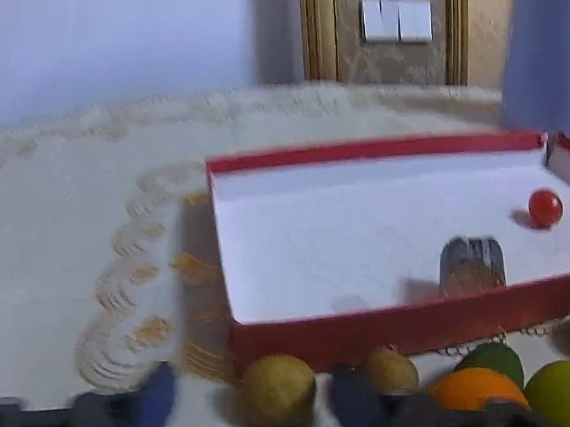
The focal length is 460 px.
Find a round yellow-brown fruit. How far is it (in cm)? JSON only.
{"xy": [279, 391], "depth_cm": 16.3}
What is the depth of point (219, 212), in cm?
32.9
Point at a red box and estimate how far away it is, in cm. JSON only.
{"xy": [451, 320], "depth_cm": 18.6}
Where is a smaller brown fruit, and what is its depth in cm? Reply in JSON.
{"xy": [392, 369], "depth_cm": 16.6}
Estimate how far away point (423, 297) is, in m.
0.23
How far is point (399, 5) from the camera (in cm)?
86.1
